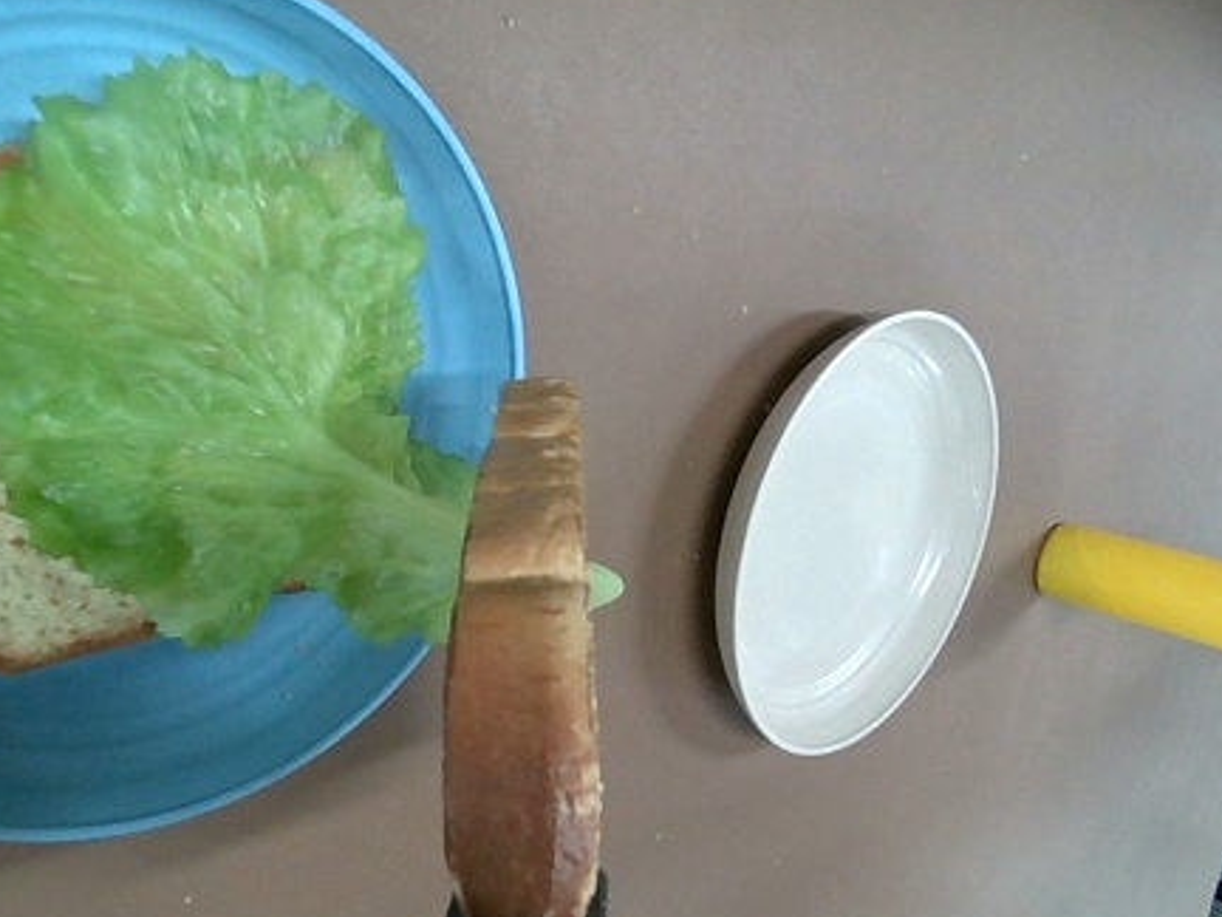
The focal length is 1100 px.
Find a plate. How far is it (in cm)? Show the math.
Position in the image: (855, 533)
Edge pixels: (783, 746), (927, 313)
Size in pixels = √((927 − 783)² + (746 − 313)²) = 456 px
Real size ≈ 19.7 cm
Depth = focal length × real size / size in pixels = 1100 × 19.7 / 456 = 47.5 cm
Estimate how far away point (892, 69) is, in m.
0.444
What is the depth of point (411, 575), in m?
0.264
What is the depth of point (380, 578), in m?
0.262
